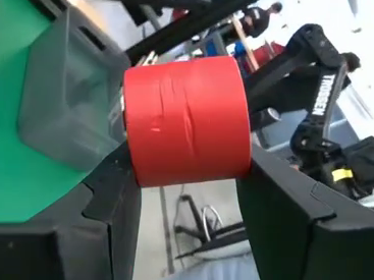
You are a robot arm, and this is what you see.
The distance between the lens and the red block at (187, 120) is 83 mm.
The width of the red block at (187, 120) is 31 mm.
